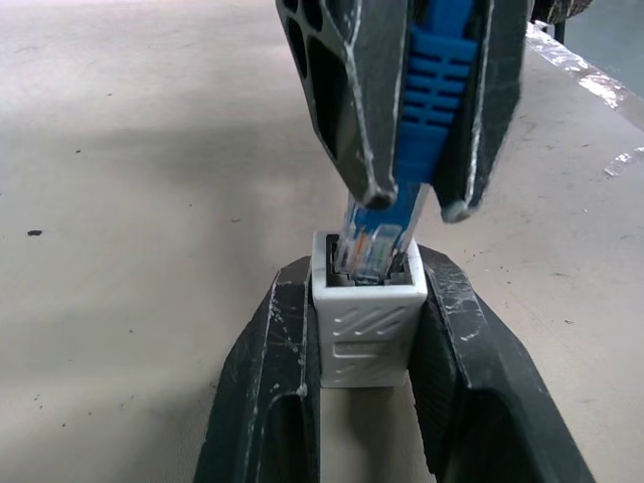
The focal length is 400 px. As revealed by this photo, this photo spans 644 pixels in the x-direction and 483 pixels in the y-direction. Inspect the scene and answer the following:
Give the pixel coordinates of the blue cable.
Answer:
(435, 85)

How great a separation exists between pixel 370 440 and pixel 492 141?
0.208 feet

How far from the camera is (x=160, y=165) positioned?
141 mm

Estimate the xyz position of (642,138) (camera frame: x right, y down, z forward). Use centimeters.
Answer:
(13.6, -4.5, 16.6)

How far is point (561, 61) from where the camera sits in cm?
21.7

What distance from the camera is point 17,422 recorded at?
82 millimetres

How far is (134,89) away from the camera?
179mm

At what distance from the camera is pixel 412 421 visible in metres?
0.085

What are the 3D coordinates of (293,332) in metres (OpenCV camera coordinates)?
(-0.005, 0.015, 0.065)

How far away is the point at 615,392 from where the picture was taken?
89 mm

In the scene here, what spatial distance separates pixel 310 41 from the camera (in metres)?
0.064

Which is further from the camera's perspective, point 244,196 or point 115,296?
point 244,196

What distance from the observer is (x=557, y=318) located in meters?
0.102

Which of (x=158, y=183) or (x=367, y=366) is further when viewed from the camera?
(x=158, y=183)

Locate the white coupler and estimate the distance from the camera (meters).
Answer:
[365, 320], 0.076 meters

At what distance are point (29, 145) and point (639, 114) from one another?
26.0cm

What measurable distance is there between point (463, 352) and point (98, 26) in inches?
10.27

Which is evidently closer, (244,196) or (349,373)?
(349,373)

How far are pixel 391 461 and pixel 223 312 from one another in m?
0.052
